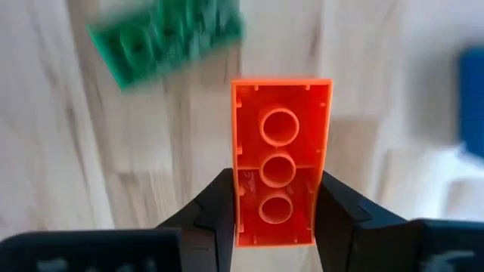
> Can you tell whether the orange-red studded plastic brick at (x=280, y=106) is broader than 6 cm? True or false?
false
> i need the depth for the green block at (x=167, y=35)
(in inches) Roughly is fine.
4 in
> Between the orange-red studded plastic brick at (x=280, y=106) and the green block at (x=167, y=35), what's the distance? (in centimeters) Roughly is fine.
7 cm
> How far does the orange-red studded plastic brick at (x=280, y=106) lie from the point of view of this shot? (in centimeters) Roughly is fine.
8 cm
